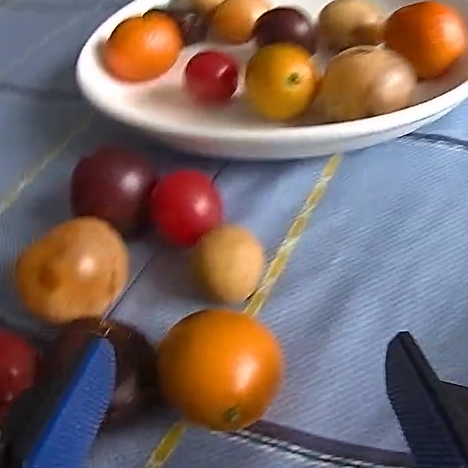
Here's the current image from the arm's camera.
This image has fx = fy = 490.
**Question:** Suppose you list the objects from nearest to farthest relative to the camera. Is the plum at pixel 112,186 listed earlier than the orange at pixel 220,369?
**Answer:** no

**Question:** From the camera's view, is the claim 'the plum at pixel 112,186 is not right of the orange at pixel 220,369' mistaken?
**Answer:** no

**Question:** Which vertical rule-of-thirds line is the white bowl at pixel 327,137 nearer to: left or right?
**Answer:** right

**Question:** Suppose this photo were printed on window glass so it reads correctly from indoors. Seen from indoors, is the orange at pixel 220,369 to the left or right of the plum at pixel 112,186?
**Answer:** right

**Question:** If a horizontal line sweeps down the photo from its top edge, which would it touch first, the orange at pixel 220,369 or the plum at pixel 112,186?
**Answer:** the plum

